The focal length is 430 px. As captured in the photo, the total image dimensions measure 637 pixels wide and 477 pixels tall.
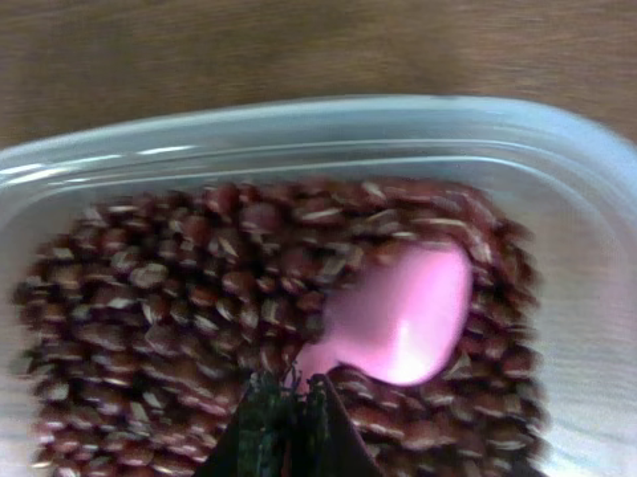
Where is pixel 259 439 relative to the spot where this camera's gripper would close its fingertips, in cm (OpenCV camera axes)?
(-0.5, -0.4, -2.9)

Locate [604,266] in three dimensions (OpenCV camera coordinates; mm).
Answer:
(92, 9, 143)

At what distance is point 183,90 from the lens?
0.508ft

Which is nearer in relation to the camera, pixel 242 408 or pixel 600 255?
pixel 242 408

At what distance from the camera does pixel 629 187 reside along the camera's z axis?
0.460ft

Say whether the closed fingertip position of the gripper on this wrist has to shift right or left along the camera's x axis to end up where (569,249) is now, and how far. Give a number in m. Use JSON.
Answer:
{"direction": "right", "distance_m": 0.086}

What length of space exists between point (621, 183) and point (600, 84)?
0.106ft

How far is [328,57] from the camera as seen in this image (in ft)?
0.49

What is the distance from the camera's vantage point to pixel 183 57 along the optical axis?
154 millimetres

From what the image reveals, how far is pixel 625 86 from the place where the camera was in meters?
0.14

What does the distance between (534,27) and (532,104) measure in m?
0.02

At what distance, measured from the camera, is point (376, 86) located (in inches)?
5.80

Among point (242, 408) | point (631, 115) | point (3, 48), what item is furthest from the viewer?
point (3, 48)

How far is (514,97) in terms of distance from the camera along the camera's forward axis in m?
0.14

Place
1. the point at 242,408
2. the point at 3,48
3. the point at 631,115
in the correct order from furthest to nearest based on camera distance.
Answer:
the point at 3,48 → the point at 631,115 → the point at 242,408

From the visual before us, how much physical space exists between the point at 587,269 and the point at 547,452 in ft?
0.21

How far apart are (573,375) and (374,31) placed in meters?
0.13

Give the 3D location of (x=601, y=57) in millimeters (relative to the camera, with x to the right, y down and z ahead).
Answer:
(90, -57, 139)

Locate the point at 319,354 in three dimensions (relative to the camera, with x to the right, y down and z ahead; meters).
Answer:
(0.000, 0.031, 0.114)

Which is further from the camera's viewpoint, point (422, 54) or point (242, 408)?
point (422, 54)

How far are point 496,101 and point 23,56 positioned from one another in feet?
0.58

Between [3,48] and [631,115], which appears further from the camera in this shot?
[3,48]

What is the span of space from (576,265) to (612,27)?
0.250ft

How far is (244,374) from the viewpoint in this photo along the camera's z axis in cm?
11.2

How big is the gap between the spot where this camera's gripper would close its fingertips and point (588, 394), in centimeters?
10.8

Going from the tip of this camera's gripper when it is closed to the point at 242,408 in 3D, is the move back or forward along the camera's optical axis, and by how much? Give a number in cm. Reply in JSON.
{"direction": "back", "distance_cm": 2.1}

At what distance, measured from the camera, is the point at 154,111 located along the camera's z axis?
0.16 metres
